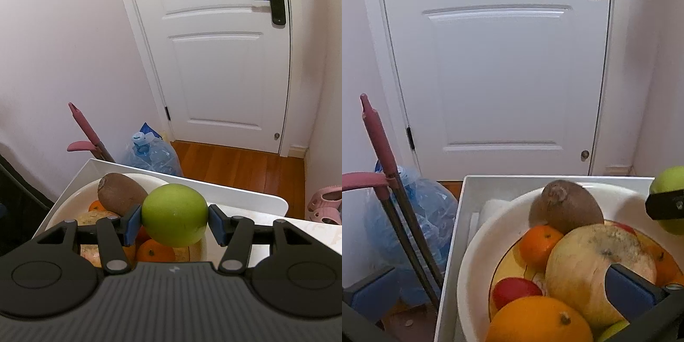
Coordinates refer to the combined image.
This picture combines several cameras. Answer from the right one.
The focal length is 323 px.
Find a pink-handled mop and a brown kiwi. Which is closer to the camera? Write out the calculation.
Pink-handled mop: at (377, 138), depth ≈ 36.9 cm
Brown kiwi: at (565, 206), depth ≈ 23.1 cm
Depths: 23.1 < 36.9
Closer: brown kiwi
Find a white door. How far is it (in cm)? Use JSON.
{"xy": [498, 39], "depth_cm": 99.2}
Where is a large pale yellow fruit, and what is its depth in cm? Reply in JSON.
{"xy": [589, 263], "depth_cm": 18.5}
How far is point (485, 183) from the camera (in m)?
0.288
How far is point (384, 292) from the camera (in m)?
0.126
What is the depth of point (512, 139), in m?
1.284
